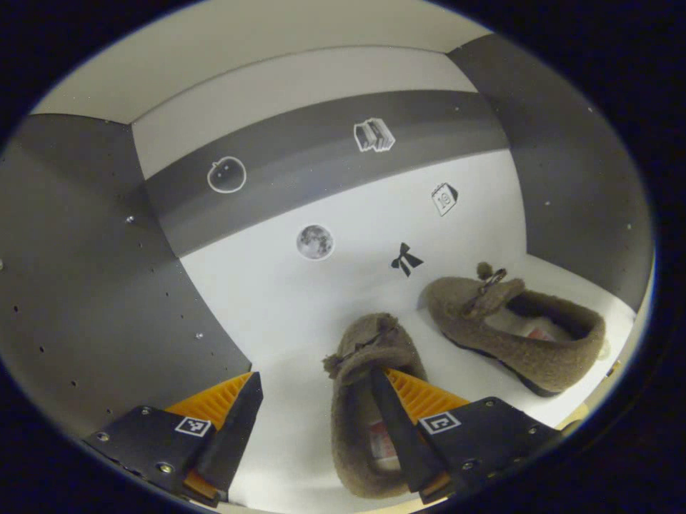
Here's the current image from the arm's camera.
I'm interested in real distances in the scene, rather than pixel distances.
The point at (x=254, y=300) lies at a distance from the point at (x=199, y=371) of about 11.8 centimetres.
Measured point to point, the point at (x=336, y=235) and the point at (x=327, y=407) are 21.6 centimetres apart.
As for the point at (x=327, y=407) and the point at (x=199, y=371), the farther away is the point at (x=327, y=407).
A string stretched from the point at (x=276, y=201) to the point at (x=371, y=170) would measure 11.2 centimetres.
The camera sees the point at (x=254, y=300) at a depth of 25.4 centimetres.
